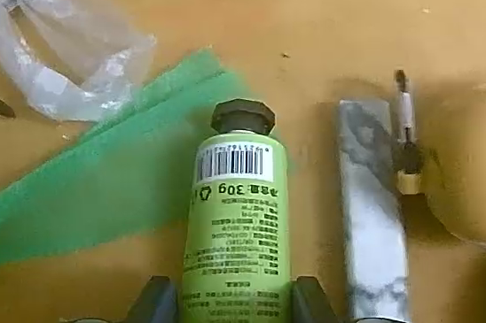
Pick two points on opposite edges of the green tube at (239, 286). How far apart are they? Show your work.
Actual size ~ 2.3 cm
Endpoints: (179, 288), (291, 286)
Size in the image = sqrt((291 - 179)**2 + (288 - 286)**2) = 112 px
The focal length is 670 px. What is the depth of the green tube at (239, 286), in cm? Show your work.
Distance = focal length * actual size / size in the image = 670 * 2.3 / 112 = 13.8 cm
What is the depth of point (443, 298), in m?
0.144
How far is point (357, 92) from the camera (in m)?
0.173
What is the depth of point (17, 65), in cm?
16.5
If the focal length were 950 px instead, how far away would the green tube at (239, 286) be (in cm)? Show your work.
Distance = focal length * actual size / size in the image = 950 * 2.3 / 112 = 19.5 cm
